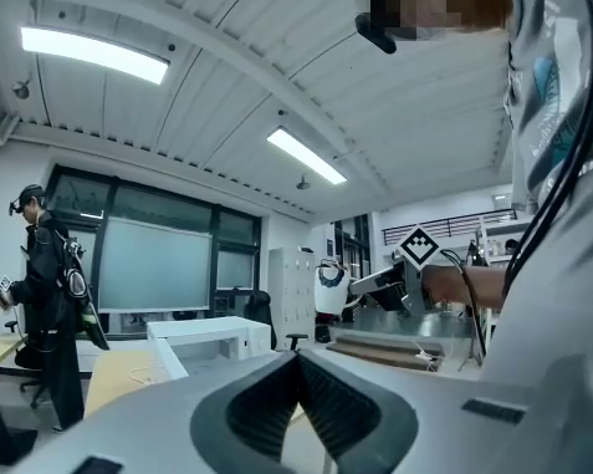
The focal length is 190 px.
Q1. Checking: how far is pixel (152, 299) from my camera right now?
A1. around 2.26 m

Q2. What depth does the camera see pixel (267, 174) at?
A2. around 3.07 m

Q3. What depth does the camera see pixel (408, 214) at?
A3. around 7.34 m

